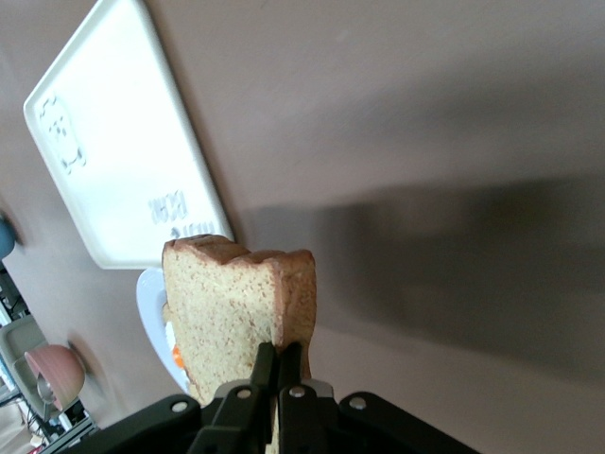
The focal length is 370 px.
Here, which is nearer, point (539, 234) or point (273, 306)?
point (273, 306)

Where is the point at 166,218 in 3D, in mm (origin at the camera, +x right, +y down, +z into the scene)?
(-157, -11, 415)

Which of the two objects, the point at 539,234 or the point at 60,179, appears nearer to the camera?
the point at 539,234

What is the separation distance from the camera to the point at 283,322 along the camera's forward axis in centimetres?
14.8

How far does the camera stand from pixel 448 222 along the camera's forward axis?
214 millimetres

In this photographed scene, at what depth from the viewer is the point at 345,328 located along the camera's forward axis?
30.4 centimetres

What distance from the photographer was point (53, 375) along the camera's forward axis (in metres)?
1.00

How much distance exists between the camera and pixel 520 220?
0.19 metres

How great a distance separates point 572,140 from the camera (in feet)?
0.54

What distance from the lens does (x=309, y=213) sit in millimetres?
280

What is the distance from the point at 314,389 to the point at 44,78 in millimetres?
531

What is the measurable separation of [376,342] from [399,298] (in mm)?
53

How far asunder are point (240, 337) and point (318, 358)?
194mm

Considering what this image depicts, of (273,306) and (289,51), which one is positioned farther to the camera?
(289,51)

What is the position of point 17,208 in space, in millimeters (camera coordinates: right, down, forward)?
(-668, -46, 843)

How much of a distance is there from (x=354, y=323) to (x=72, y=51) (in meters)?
0.41

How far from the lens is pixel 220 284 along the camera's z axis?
0.17 m
